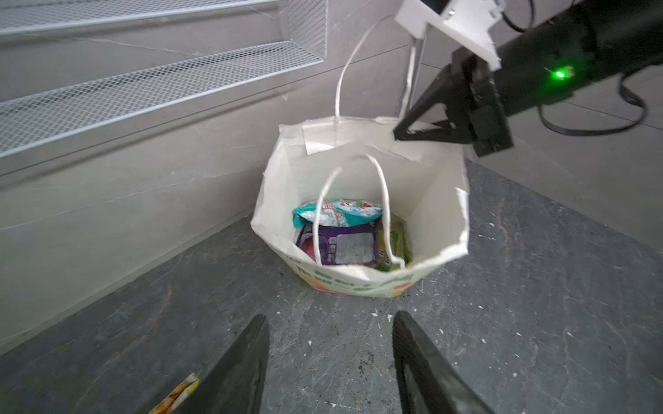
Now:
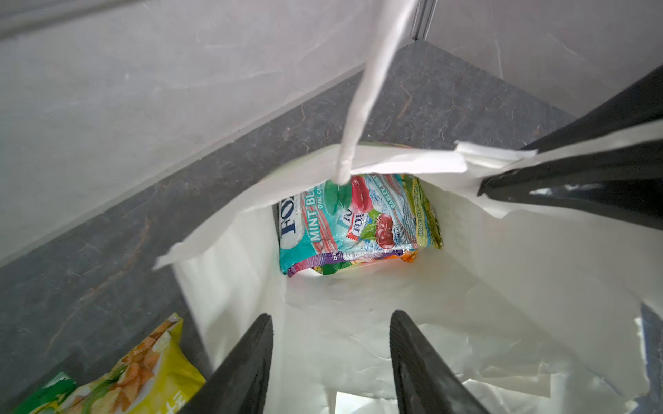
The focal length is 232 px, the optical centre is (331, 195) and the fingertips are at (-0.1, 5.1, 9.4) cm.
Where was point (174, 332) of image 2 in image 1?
[191, 391]
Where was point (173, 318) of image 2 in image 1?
[190, 379]
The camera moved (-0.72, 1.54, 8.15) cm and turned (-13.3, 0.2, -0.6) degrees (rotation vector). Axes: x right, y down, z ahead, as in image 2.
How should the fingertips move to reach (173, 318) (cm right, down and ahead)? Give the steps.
Same point in image 1: (190, 379)
Lens distortion: small
Without the rotation = (190, 379) rotated by (13.3, -0.2, 0.6) degrees = (207, 303)
Disparity in x = 207 - 173 = 34 px
Pixels from centre = 207 - 331 = -124 px
Depth = (focal length * move right - pixels from centre * move ahead) / disparity = (232 * (-0.72) - (-124) * 8.15) / 34 = (-167.04 - (-1010.6)) / 34 = 843.56 / 34 = 24.8 cm
Right of the camera ~ -16.9 cm
Down from the camera ~ 12.4 cm
From the fingertips = (right, down, depth) - fingertips = (-16.9, 12.4, 24.8) - (-0.1, 5.1, 9.4) = (-16.8, 7.3, 15.4) cm
Would the fingertips close on that exact spot? no
